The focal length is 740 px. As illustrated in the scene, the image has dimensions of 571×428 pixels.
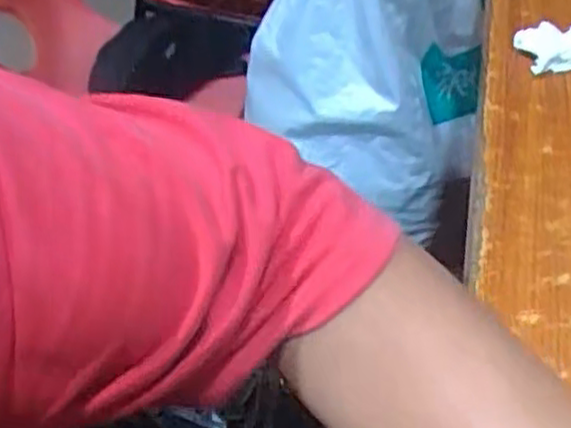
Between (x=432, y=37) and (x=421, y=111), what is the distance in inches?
3.48

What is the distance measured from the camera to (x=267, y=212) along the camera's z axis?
0.861 ft

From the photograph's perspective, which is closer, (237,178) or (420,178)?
(237,178)

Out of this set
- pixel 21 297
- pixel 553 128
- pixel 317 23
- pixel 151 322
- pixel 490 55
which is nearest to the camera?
pixel 21 297

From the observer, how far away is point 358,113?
825mm

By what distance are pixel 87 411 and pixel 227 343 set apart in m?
0.06

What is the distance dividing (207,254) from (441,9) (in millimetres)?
589

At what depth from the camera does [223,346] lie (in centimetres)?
26.7

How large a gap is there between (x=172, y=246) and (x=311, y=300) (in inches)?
2.28

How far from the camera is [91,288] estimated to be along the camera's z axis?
236 millimetres

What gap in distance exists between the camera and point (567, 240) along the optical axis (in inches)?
16.24

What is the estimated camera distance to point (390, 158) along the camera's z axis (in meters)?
0.84

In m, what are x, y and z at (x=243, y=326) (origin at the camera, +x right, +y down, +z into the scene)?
(-0.015, 0.041, 0.266)

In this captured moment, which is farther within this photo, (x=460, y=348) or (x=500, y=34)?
(x=500, y=34)

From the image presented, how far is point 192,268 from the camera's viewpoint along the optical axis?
0.821 ft

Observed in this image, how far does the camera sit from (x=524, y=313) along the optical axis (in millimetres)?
372

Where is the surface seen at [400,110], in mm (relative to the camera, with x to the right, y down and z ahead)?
(123, -111, 790)

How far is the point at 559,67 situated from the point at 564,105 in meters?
0.05

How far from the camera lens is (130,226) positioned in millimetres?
239

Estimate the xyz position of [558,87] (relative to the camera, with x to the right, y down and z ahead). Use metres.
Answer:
(0.197, -0.091, 0.530)

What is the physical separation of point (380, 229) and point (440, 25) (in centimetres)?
56.7

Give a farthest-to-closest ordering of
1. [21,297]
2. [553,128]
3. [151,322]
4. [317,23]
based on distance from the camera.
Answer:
[317,23] > [553,128] > [151,322] > [21,297]
